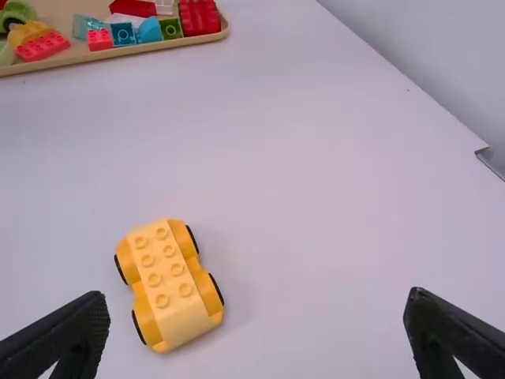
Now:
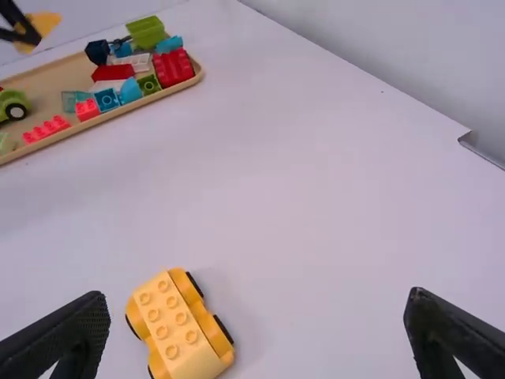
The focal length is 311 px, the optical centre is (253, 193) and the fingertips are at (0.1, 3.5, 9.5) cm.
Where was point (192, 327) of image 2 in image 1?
[186, 280]
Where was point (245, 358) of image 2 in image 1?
[233, 320]
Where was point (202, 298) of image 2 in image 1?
[197, 254]
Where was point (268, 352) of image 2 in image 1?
[257, 319]
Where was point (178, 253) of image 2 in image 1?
[177, 206]
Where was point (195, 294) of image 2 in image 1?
[192, 249]
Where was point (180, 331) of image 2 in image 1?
[173, 282]
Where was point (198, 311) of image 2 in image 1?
[193, 266]
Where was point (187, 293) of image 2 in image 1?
[184, 246]
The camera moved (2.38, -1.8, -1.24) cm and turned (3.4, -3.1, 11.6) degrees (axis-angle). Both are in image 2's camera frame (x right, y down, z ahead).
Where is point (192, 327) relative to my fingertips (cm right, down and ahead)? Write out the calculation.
Match in image 1: (186, 280)
Lens distortion: small
Without the rotation = (186, 280) rotated by (-3.4, 3.1, -11.6) degrees = (223, 310)
Disparity in x = 223 - 192 = 31 px
Pixels from centre = 223 - 253 = -30 px
Depth = (focal length × move right - pixels from centre × move ahead) / disparity = (311 × 2.38 - (-30) × (-1.24)) / 31 = (740.18 - 37.2) / 31 = 702.98 / 31 = 22.7 cm
Right of the camera = (x - centre x) × depth / focal length = (192 - 253) × 22.7 / 311 = -4.5 cm
Down from the camera = (y - centre y) × depth / focal length = (327 - 193) × 22.7 / 311 = 9.8 cm
Offset = (right, down, depth) - fingertips = (-4.5, 9.8, 22.7) - (0.1, 3.5, 9.5) = (-4.6, 6.3, 13.2) cm
If I closed now, would that point be between the fingertips? no
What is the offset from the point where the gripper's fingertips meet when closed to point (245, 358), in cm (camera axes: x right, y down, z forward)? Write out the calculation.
Match in image 1: (233, 320)
Lens distortion: small
Without the rotation = (233, 320) rotated by (-3.4, 3.1, -11.6) degrees = (278, 342)
Disparity in x = 278 - 245 = 33 px
Pixels from centre = 278 - 253 = 25 px
Depth = (focal length × move right - pixels from centre × move ahead) / disparity = (311 × 2.38 - 25 × (-1.24)) / 33 = (740.18 - (-31)) / 33 = 771.18 / 33 = 23.4 cm
Right of the camera = (x - centre x) × depth / focal length = (245 - 253) × 23.4 / 311 = -0.6 cm
Down from the camera = (y - centre y) × depth / focal length = (358 - 193) × 23.4 / 311 = 12.4 cm
Offset = (right, down, depth) - fingertips = (-0.6, 12.4, 23.4) - (0.1, 3.5, 9.5) = (-0.7, 8.9, 13.9) cm
If I closed now, would that point be between the fingertips? no
